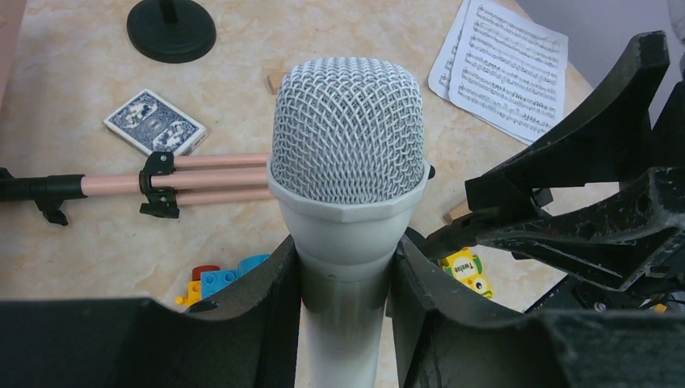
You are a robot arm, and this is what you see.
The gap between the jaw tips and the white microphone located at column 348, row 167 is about 66 mm.
